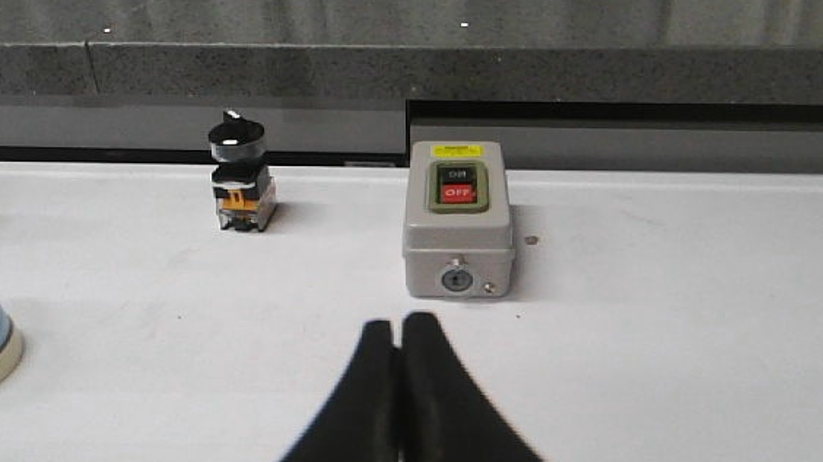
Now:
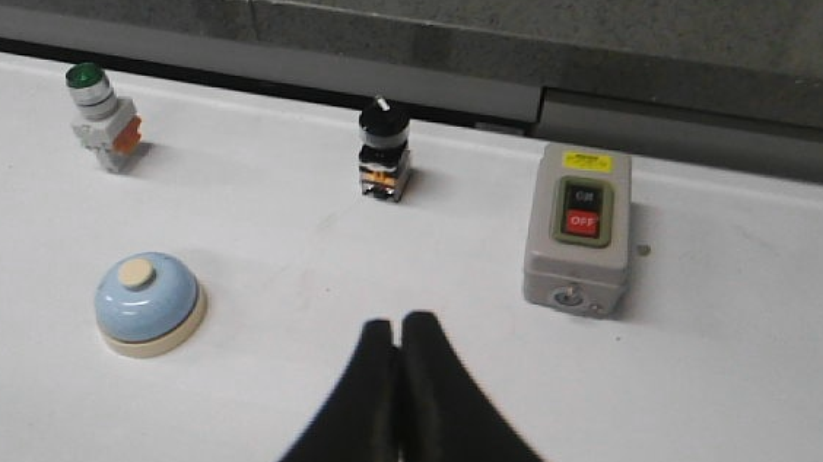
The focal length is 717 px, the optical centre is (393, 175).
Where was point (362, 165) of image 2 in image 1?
[216, 187]
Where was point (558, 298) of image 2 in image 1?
[446, 281]
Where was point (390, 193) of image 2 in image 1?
[253, 222]
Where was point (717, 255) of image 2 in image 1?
[606, 236]
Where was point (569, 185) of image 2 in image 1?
[441, 167]
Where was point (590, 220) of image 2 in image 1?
[466, 191]
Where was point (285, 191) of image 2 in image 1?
[131, 238]
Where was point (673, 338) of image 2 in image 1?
[576, 309]
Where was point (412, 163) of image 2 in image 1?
[276, 197]
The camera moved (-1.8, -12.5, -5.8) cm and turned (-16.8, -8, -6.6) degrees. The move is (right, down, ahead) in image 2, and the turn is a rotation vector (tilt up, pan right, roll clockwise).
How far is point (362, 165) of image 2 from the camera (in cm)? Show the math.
Match in image 1: (216, 187)
Lens distortion: small
Corrected for the turn = (216, 187) rotated by (16.8, 8, 6.6) degrees = (327, -41)
Parallax in y = -41 - 165 = -206 px
Pixels from centre = -41 - 175 = -216 px
Depth = (focal length * move down - pixels from centre * move ahead) / parallax = (717 * (-12.5) - (-216) * (-5.8)) / (-206) = (-8962.5 - 1252.8) / (-206) = -10215.3 / (-206) = 49.6 cm
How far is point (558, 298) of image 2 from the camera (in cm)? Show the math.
Match in image 1: (446, 281)
Lens distortion: small
Corrected for the turn = (446, 281) rotated by (16.8, 8, 6.6) degrees = (548, 81)
Parallax in y = 81 - 298 = -217 px
Pixels from centre = 81 - 175 = -94 px
Depth = (focal length * move down - pixels from centre * move ahead) / parallax = (717 * (-12.5) - (-94) * (-5.8)) / (-217) = (-8962.5 - 545.2) / (-217) = -9507.7 / (-217) = 43.8 cm
